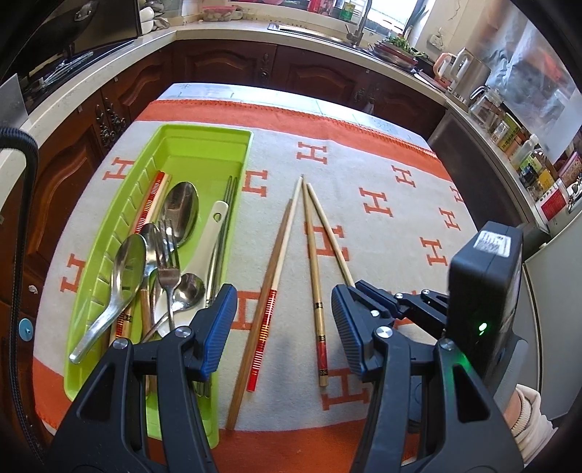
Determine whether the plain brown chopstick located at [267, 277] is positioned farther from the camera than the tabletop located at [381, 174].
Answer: No
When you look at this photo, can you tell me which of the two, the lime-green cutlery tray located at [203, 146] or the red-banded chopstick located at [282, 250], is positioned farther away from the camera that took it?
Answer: lime-green cutlery tray
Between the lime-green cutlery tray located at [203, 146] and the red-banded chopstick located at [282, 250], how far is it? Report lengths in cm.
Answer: 17.0
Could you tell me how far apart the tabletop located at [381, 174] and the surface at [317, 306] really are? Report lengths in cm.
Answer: 26.0
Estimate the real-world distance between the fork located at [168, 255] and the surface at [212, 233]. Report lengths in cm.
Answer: 4.6
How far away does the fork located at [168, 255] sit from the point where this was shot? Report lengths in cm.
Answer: 18.1
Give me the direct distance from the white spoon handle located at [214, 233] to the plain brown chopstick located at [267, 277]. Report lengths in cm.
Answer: 6.5
